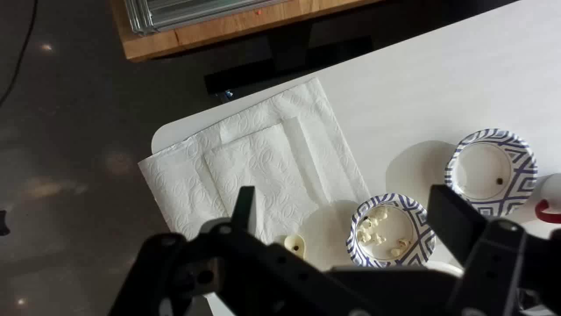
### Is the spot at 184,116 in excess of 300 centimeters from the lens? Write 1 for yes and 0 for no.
0

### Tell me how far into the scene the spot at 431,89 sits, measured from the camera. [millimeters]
I'd say 551 millimeters.

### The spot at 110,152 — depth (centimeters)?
Looks like 135.4 centimeters.

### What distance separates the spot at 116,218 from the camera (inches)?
Its depth is about 54.4 inches.

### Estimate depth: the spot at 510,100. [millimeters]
Depth: 548 millimeters.

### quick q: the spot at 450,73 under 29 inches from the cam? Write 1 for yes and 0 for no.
1

